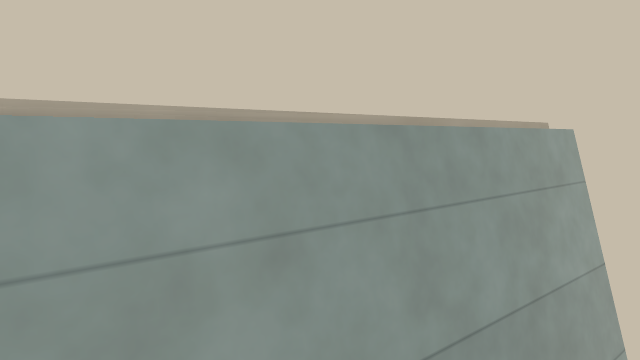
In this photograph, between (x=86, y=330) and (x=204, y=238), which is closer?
(x=86, y=330)

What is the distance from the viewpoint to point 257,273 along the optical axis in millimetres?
617

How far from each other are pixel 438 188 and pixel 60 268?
75.3 centimetres

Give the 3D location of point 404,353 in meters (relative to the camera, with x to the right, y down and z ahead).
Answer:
(0.167, 0.344, 0.765)

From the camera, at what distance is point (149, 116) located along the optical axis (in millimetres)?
642

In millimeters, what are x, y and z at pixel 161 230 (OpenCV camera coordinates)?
(-224, 71, 545)

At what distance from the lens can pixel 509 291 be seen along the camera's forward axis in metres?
1.013

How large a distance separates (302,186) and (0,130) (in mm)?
427

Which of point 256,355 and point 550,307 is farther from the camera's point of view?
point 550,307

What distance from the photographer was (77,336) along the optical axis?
46.8 cm

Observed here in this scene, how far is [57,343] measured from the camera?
0.456 meters

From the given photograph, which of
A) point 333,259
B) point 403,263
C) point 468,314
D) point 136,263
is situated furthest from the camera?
point 468,314

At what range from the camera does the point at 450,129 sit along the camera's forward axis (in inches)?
39.01

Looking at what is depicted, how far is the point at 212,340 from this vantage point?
55.9 centimetres

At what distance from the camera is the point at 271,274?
0.631m

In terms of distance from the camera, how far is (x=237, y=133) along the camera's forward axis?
641mm

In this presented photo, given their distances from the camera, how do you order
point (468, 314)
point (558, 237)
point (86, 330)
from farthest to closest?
point (558, 237)
point (468, 314)
point (86, 330)

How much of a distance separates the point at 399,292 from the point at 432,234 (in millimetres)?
168

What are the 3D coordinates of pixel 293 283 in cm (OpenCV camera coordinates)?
(-4.5, 17.4, 65.1)

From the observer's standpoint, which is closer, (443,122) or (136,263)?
(136,263)

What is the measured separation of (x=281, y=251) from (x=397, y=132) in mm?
398

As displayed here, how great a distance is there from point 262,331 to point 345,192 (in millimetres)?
294

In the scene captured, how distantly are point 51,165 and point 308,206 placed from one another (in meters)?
0.386
